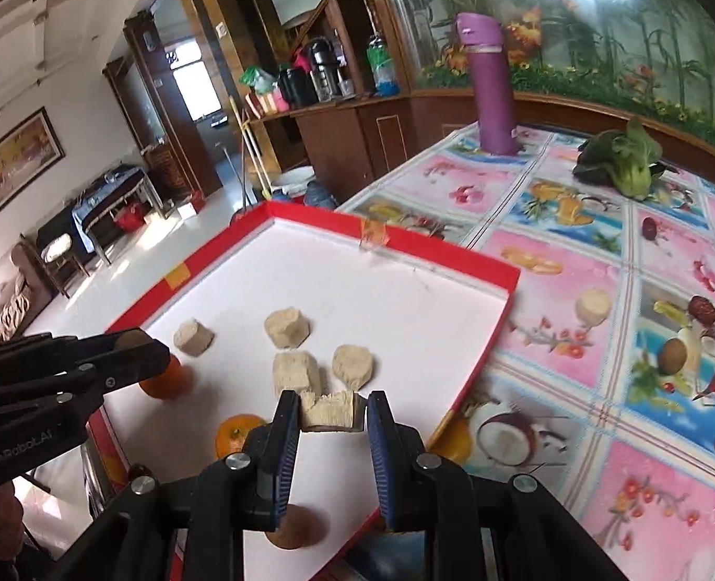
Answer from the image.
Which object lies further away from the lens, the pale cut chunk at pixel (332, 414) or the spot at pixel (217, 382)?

spot at pixel (217, 382)

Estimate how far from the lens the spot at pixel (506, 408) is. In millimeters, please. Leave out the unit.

153

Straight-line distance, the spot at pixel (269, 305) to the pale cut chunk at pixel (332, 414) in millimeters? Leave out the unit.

151

